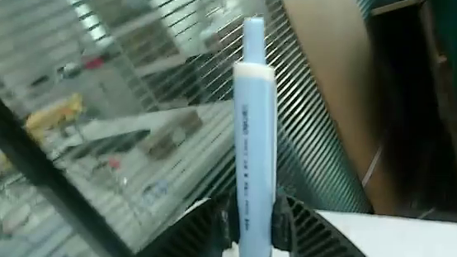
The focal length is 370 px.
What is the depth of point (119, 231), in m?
0.733
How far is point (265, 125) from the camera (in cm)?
12.6
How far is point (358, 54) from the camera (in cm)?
153.1
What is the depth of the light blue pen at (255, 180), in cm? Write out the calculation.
True size ≈ 1.4 cm
Endpoints: (237, 181), (275, 180)
Size in the image = sqrt((275 - 237)^2 + (181 - 180)^2) = 38 px
Depth = focal length * true size / size in the image = 370 * 1.4 / 38 = 13.6 cm
